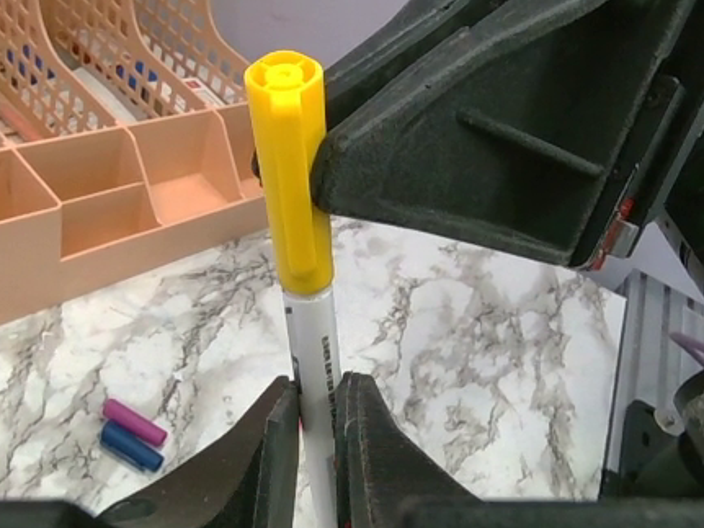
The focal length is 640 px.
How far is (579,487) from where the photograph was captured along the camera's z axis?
477 millimetres

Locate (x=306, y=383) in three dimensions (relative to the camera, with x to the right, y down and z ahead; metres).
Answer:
(-0.010, 0.026, 0.137)

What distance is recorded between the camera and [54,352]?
41.5 cm

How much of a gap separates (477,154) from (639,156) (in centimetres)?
4.6

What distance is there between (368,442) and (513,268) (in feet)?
1.920

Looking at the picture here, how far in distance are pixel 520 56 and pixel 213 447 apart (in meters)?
0.097

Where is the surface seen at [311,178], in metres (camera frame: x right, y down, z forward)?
(-0.007, -0.014, 0.109)

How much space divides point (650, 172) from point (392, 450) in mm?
108

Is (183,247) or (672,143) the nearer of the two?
(672,143)

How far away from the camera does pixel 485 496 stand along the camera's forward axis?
1.455 ft

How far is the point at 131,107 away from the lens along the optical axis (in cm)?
59.7

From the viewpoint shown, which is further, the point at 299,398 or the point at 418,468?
the point at 299,398

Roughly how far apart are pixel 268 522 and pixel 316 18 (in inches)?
27.13

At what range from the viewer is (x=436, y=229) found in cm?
13.0

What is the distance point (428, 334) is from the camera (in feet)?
1.786

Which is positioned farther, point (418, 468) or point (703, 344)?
point (703, 344)

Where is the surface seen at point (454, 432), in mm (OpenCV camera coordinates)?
(78, 127, 476)

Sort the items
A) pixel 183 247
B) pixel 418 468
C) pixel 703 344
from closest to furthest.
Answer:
pixel 418 468 < pixel 183 247 < pixel 703 344

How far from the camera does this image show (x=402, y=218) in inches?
4.82

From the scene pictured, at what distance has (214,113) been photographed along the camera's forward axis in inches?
20.50

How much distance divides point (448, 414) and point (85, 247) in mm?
299

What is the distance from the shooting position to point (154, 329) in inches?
17.91

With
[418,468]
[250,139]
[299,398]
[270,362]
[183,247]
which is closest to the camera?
[418,468]
